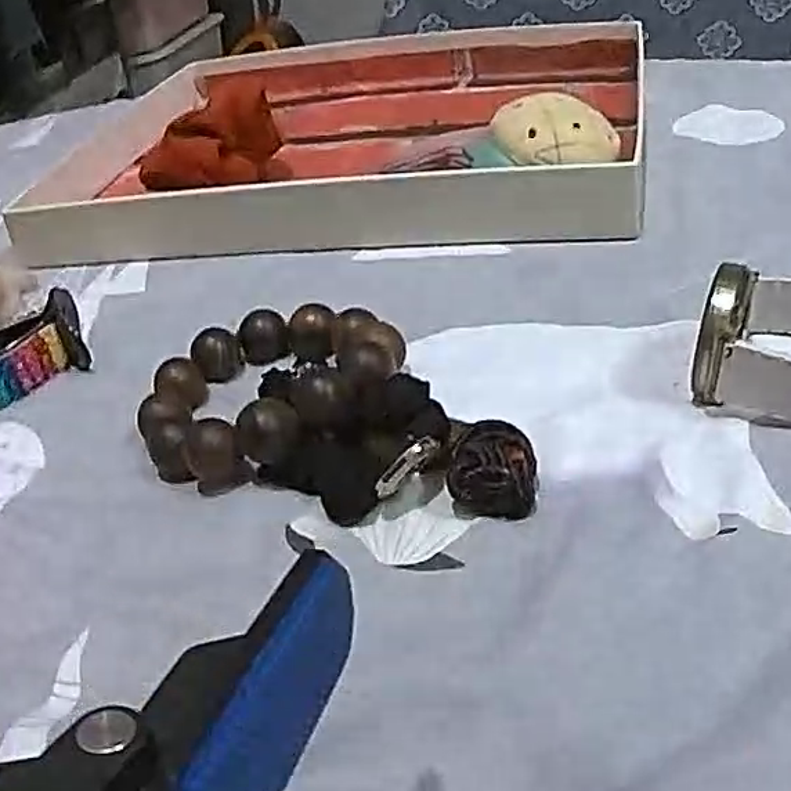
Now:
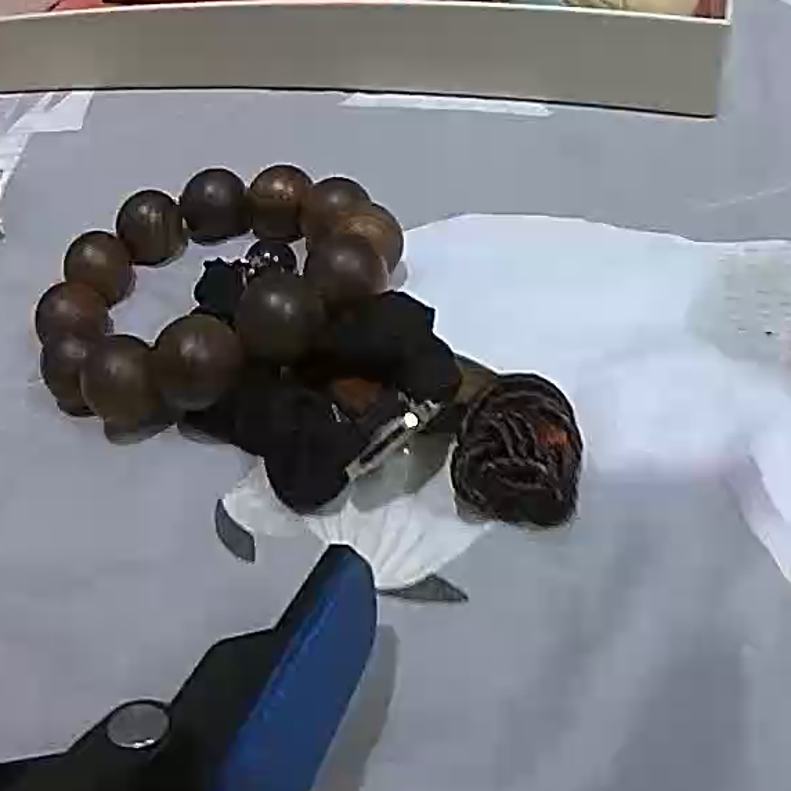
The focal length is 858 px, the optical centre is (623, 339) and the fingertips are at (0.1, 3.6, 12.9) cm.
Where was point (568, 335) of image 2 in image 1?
[526, 400]
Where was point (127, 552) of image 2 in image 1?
[221, 562]
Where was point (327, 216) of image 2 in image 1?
[349, 334]
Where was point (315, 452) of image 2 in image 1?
[353, 486]
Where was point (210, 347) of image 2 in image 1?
[277, 418]
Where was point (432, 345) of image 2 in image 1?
[429, 404]
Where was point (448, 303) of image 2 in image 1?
[438, 383]
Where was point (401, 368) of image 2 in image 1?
[410, 421]
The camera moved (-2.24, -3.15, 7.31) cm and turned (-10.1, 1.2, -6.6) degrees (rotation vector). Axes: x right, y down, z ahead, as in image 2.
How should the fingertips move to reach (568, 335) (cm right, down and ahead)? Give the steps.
Same point in image 1: (526, 400)
Lens distortion: small
Without the rotation = (526, 400) rotated by (10.1, -1.2, 6.6) degrees = (510, 236)
Shift in y = 236 - 335 = -99 px
Pixels from centre = 236 - 339 = -103 px
Depth = (focal length × move down - pixels from centre × move ahead) / shift = (858 × (-3.15) - (-103) × 7.31) / (-99) = (-2702.7 - (-752.93)) / (-99) = -1949.77 / (-99) = 19.7 cm
Right of the camera = (x - centre x) × depth / focal length = (568 - 623) × 19.7 / 858 = -1.3 cm
Down from the camera = (y - centre y) × depth / focal length = (335 - 339) × 19.7 / 858 = -0.1 cm
From the fingertips = (right, down, depth) - fingertips = (-1.3, -0.1, 19.7) - (0.1, 3.6, 12.9) = (-1.4, -3.7, 6.8) cm
If I closed now, would that point be between the fingertips? no
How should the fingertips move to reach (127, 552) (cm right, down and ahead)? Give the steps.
Same point in image 1: (221, 562)
Lens distortion: significant, but it mostly cancels in the depth
Without the rotation = (221, 562) rotated by (10.1, -1.2, 6.6) degrees = (195, 360)
Shift in y = 360 - 552 = -192 px
Pixels from centre = 360 - 339 = 21 px
Depth = (focal length × move down - pixels from centre × move ahead) / shift = (858 × (-3.15) - 21 × 7.31) / (-192) = (-2702.7 - 153.51) / (-192) = -2856.21 / (-192) = 14.9 cm
Right of the camera ≈ -10.1 cm
Down from the camera ≈ 4.3 cm
From the fingertips = (right, down, depth) - fingertips = (-10.1, 4.3, 14.9) - (0.1, 3.6, 12.9) = (-10.2, 0.7, 2.0) cm
If I closed now, would that point be between the fingertips? no
